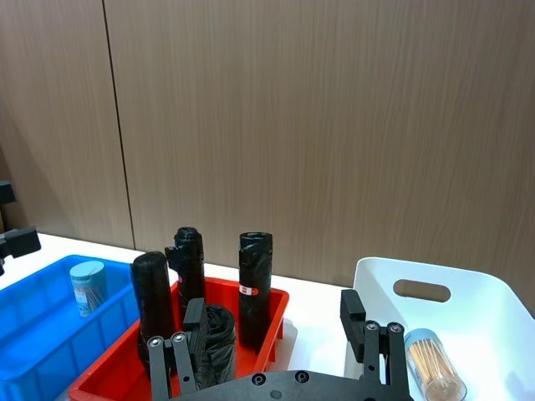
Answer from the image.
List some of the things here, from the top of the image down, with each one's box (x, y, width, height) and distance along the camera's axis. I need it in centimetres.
- black garbage bag roll: [165, 227, 40, 94], 46.5 cm
- black garbage bag roll: [238, 232, 35, 120], 43.9 cm
- black garbage bag roll: [130, 251, 45, 121], 37.4 cm
- blue plastic bin: [0, 256, 139, 145], 47.8 cm
- white plastic basket: [354, 257, 181, 144], 45.7 cm
- red plastic bin: [69, 278, 220, 123], 38.4 cm
- black garbage bag roll: [195, 305, 41, 84], 27.1 cm

